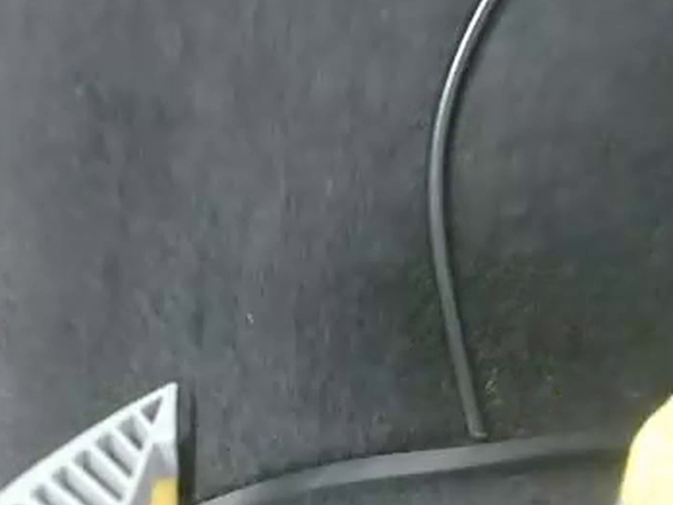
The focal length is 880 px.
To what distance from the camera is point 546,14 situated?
161 millimetres

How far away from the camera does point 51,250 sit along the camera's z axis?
159 millimetres

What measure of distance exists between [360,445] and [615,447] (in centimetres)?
4.6

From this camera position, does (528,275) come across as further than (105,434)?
Yes

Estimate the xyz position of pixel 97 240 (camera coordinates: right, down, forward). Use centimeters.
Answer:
(-4.4, -0.2, 16.0)

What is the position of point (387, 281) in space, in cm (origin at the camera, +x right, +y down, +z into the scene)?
(0.9, 0.5, 16.3)

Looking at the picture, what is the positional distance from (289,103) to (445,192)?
0.107 ft

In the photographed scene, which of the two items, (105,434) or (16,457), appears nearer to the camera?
(105,434)

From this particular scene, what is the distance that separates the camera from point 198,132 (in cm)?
15.9

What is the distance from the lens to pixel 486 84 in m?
0.162

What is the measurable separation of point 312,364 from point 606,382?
0.053m

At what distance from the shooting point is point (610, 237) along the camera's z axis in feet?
0.542

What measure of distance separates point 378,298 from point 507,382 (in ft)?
0.093

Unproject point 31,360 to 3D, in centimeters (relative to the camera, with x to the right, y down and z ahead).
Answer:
(-5.7, 2.0, 16.1)

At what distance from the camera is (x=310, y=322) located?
0.163 meters

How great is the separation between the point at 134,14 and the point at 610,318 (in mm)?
102

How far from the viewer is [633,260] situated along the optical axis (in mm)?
166

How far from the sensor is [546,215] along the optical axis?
0.164 meters

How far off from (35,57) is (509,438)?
0.112 m

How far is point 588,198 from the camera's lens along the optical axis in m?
0.164

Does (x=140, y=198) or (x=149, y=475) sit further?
(x=140, y=198)
